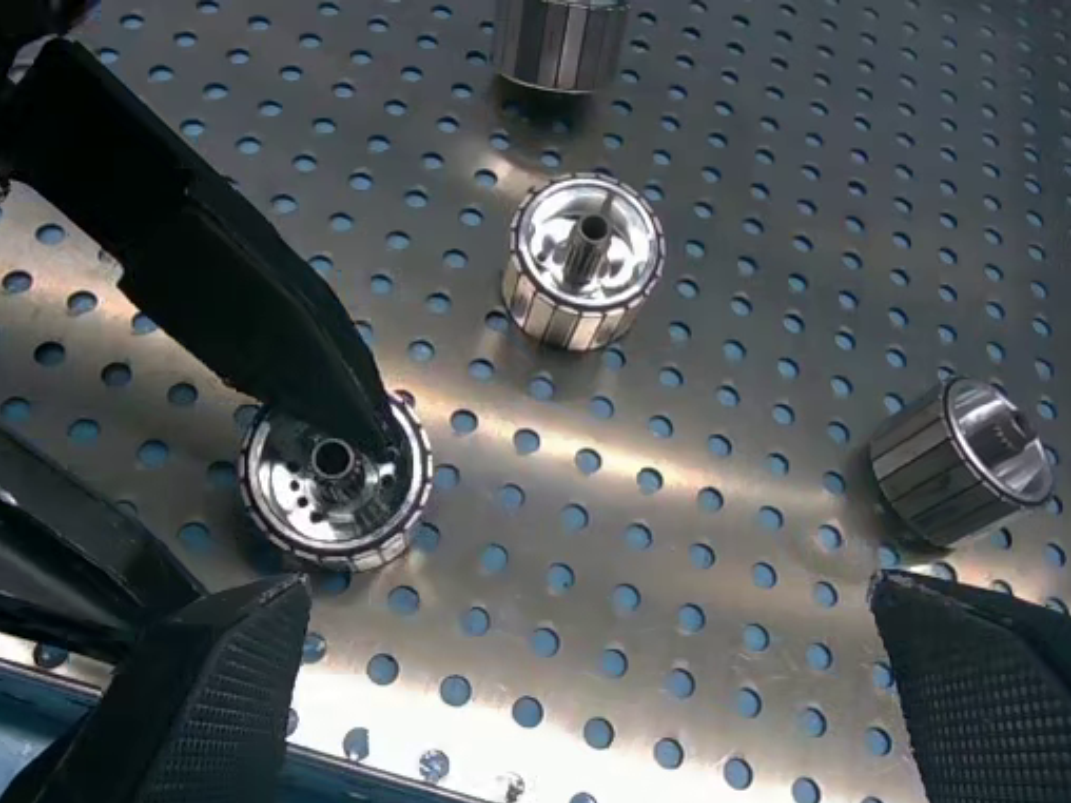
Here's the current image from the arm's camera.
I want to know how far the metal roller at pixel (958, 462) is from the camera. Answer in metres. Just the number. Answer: 0.204
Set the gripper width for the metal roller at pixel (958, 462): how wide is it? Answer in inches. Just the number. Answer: 1.6
